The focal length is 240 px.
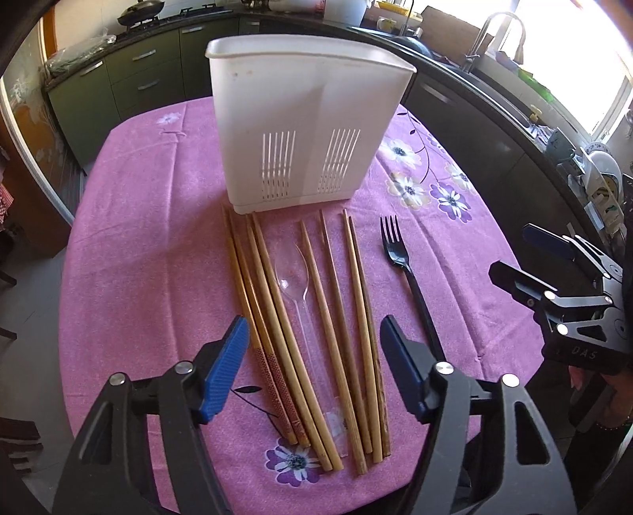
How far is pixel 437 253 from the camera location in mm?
249

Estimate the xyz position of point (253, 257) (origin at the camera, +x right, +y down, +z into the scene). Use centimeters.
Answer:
(-5.3, -0.2, 20.9)

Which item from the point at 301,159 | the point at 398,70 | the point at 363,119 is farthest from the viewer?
the point at 301,159

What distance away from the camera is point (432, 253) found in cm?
24.8

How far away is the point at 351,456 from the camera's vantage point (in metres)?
0.14

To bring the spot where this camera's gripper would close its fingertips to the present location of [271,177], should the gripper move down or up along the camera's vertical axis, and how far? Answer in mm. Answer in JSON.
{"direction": "up", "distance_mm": 103}

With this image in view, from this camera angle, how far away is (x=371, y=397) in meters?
0.17

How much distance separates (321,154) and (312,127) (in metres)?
0.03

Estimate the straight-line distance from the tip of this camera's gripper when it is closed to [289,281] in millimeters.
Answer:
81

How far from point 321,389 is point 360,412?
38 mm

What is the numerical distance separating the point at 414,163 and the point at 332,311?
0.26 meters

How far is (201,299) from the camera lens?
0.614ft

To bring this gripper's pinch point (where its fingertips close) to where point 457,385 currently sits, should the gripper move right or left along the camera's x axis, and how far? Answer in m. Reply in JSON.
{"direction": "right", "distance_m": 0.046}

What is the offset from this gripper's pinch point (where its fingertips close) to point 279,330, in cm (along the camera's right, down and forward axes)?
(-2.7, 2.1, 5.3)

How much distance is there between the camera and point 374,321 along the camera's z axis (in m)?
0.20

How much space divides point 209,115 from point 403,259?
35.1cm

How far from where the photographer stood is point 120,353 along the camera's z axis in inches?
5.86

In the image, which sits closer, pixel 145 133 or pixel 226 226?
pixel 226 226

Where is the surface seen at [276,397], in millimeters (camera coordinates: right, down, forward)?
(-28, 103, 161)

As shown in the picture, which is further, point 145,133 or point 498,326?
point 145,133

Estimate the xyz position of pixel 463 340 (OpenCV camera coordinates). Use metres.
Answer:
(0.152, 0.082, 0.206)

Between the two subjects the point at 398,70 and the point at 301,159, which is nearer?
the point at 398,70

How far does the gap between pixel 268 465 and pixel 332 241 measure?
0.21 m

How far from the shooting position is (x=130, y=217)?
21.0 centimetres

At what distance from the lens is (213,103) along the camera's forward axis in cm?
32.9

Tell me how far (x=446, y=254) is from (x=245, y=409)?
0.835 ft

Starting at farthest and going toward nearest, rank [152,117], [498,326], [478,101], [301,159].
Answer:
[478,101] → [152,117] → [498,326] → [301,159]
